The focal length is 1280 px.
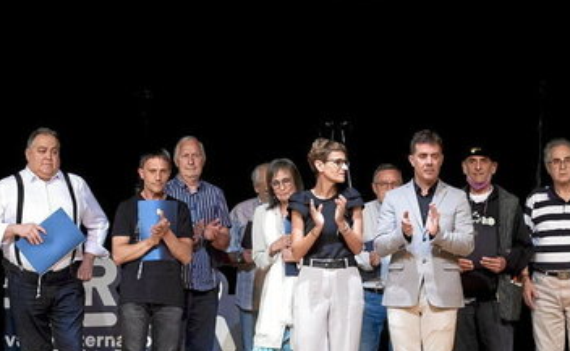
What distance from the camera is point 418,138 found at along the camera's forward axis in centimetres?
649

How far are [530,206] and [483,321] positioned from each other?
0.71 m

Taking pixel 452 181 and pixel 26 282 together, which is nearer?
pixel 26 282

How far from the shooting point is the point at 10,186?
6.92 meters

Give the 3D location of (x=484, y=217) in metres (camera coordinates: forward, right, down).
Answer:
(7.08, 1.10, 0.23)

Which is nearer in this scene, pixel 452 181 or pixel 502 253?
pixel 502 253

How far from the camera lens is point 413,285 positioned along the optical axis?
6.39 meters

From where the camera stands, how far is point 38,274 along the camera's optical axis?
688 cm

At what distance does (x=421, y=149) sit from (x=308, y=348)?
1149 mm

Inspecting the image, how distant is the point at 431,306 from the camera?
6.38 m

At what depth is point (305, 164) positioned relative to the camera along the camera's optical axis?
360 inches

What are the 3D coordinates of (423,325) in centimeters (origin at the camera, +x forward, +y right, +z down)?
(641, 70, 76)

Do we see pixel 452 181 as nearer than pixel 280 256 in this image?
No

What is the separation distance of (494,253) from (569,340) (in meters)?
0.66

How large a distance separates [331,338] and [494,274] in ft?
3.86

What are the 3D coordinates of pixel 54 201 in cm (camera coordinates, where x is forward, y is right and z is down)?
(695, -125, 14)

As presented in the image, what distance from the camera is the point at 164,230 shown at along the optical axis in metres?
6.71

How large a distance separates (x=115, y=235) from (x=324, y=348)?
1297 mm

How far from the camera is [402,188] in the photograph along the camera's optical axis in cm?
654

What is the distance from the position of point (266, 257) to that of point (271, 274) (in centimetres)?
12

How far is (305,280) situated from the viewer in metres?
6.42
